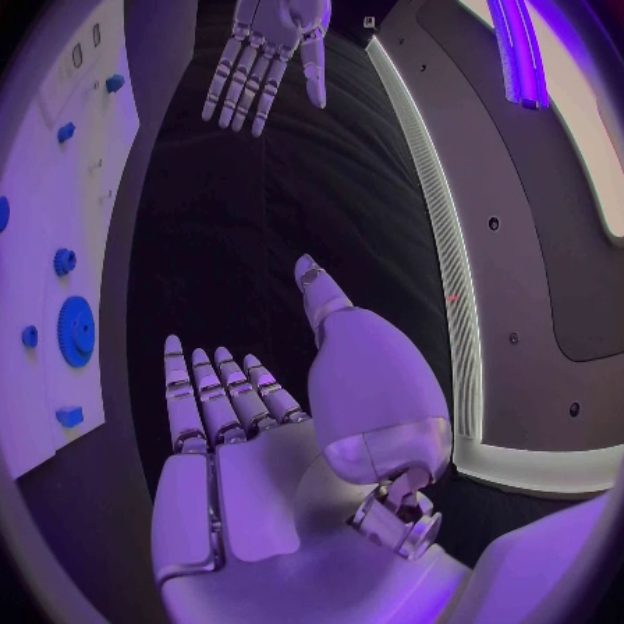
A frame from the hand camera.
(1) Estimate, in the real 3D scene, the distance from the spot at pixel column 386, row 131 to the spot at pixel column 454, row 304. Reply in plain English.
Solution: I'd say 113.6 centimeters.
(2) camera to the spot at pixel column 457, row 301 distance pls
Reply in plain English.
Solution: Estimated at 102.8 centimeters.
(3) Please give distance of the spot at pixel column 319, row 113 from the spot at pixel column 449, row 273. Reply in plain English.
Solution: About 114.3 centimeters.
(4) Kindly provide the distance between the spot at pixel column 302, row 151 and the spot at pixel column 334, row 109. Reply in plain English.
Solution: Best guess: 49.8 centimeters.
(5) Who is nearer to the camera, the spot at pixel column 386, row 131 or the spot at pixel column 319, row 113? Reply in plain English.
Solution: The spot at pixel column 319, row 113.
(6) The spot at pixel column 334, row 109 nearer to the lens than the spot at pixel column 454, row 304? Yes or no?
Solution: Yes
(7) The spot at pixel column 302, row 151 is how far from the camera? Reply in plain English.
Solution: The depth is 68.9 centimeters.
